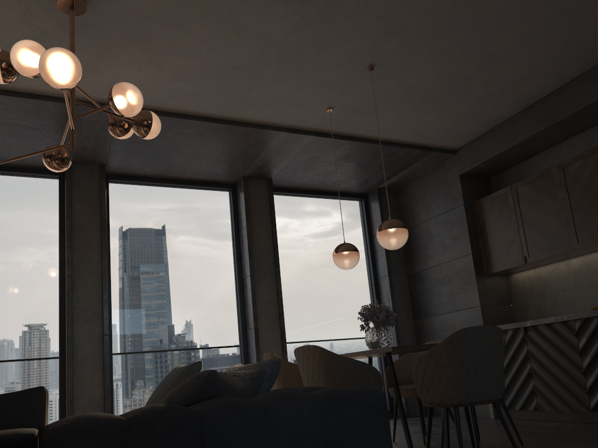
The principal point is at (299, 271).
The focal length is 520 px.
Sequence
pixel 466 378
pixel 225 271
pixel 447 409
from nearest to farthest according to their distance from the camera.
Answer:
pixel 466 378 → pixel 447 409 → pixel 225 271

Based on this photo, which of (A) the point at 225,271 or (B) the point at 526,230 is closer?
(B) the point at 526,230

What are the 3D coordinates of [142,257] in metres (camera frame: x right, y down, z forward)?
(-1.73, -0.15, 5.70)

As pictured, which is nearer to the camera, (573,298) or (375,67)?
(375,67)

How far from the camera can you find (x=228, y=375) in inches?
73.0

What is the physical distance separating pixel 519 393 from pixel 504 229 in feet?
5.68

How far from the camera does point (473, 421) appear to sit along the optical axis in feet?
11.9

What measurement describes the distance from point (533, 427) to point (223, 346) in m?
3.25

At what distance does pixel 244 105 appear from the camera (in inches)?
182

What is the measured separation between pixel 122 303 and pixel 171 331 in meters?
0.59

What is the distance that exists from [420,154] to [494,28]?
2.14m

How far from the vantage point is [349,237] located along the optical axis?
22.8 feet

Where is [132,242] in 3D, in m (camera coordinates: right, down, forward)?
(-1.83, -0.31, 5.69)

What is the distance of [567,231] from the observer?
491 centimetres

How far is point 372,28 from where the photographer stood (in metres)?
3.74

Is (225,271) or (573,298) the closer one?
(573,298)

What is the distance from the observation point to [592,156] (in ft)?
15.4

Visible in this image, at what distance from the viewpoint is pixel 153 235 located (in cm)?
580

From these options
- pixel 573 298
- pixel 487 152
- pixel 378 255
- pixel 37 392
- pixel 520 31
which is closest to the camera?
pixel 37 392

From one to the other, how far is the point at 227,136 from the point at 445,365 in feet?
10.5

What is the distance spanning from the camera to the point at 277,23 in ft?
11.8

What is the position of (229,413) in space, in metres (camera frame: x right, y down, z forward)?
(-0.21, 0.44, 1.59)

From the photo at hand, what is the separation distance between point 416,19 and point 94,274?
3742mm
